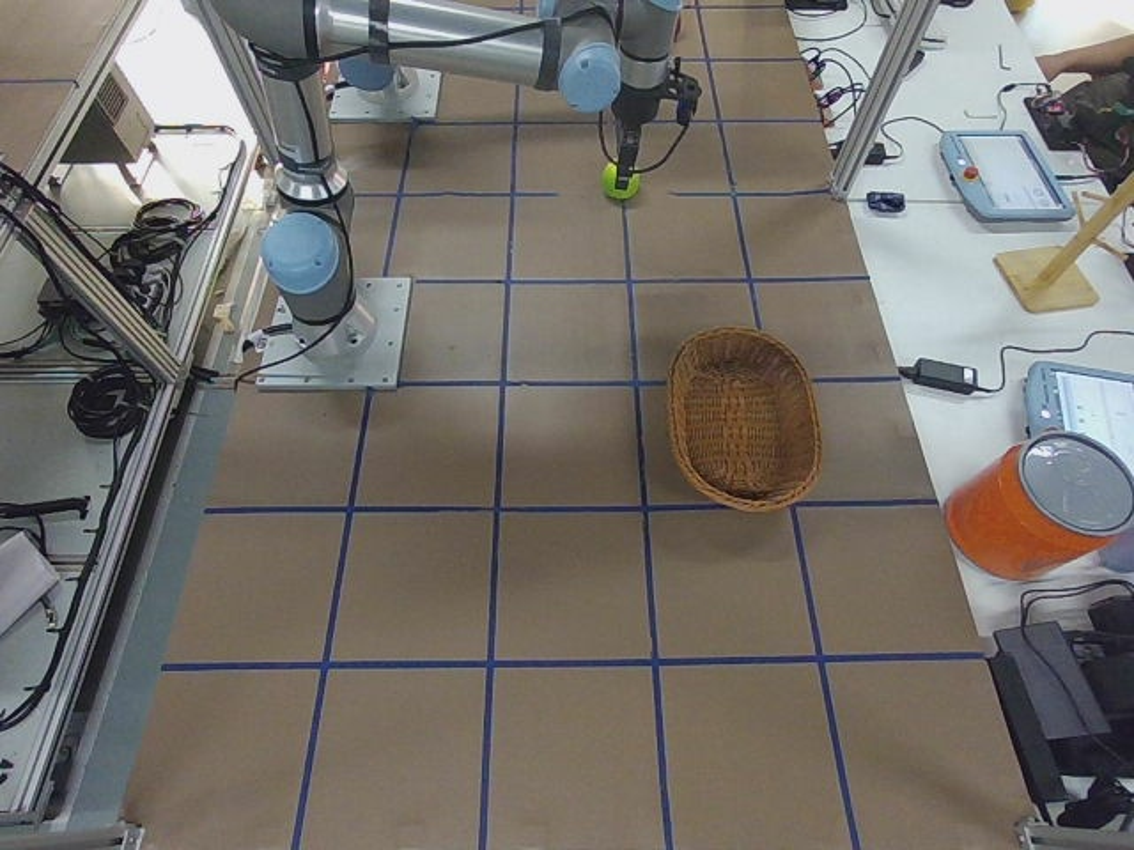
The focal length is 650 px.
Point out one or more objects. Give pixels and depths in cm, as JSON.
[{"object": "orange plastic bucket", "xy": [1046, 502], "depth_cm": 92.2}, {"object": "black power adapter", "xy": [943, 376], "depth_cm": 125.4}, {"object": "aluminium frame post", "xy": [908, 39], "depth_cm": 110.2}, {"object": "blue teach pendant", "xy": [996, 176], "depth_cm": 152.4}, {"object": "wooden stand", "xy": [1046, 278], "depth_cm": 136.7}, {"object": "woven wicker basket", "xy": [745, 413], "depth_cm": 112.9}]
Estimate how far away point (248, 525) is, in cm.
105.4
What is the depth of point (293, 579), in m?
1.009
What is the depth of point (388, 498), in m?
1.077
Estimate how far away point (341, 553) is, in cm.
102.9
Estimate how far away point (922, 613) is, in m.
0.976
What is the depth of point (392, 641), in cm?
96.4
